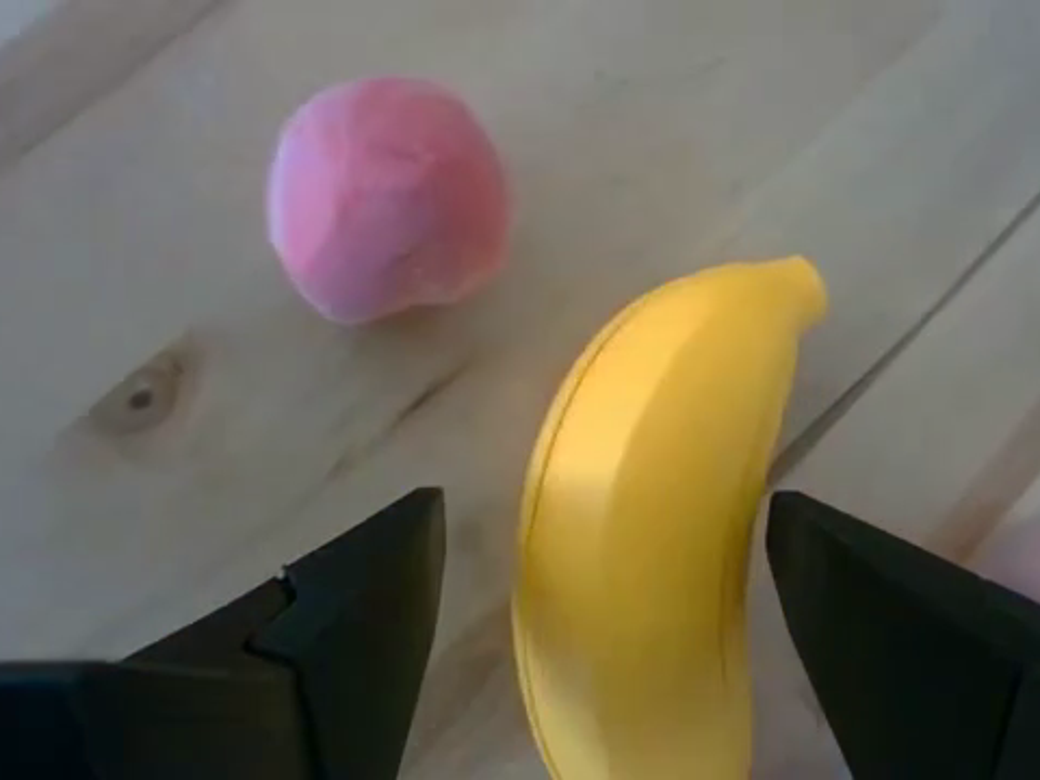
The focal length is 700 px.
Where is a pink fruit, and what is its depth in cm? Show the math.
Position in the image: (388, 183)
Edges: (270, 220), (501, 171)
Apparent size = √((501 − 270)² + (220 − 171)²) = 236 px
Physical size ≈ 3.2 cm
Distance = focal length × physical size / apparent size = 700 × 3.2 / 236 = 9.5 cm
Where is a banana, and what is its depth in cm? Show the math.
Position in the image: (661, 425)
Edges: (526, 493), (750, 530)
Apparent size = √((750 − 526)² + (530 − 493)²) = 227 px
Physical size ≈ 3.4 cm
Distance = focal length × physical size / apparent size = 700 × 3.4 / 227 = 10.5 cm
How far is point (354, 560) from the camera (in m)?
0.08
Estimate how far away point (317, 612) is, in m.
0.07
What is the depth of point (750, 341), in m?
0.10
